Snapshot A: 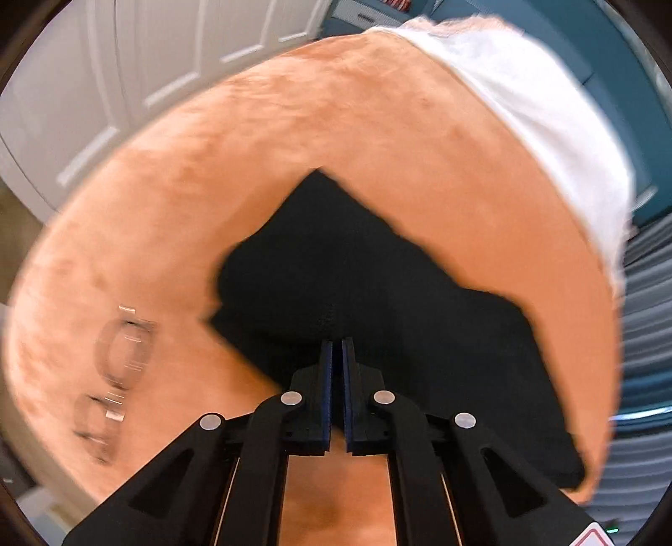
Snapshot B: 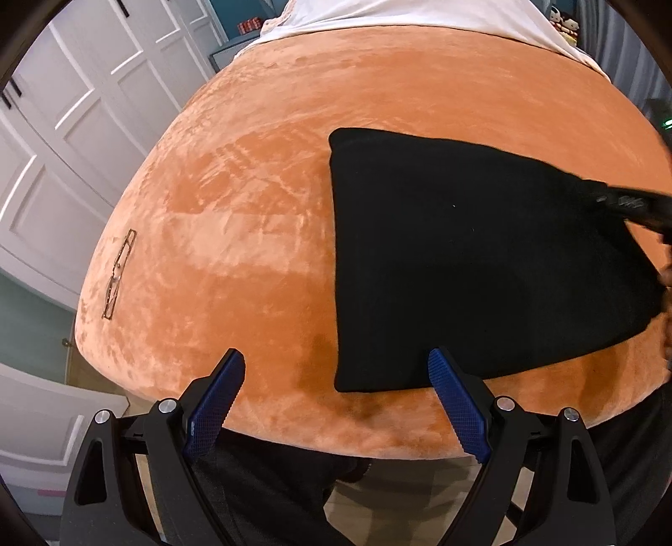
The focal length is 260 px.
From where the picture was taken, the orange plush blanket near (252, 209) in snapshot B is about 10.5 inches away.
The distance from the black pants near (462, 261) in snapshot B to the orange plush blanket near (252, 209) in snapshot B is 8.6 inches.
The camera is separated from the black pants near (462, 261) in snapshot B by 6.8 inches.
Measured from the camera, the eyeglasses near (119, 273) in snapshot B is 10.8 inches away.
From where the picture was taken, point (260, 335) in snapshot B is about 8.0 inches away.
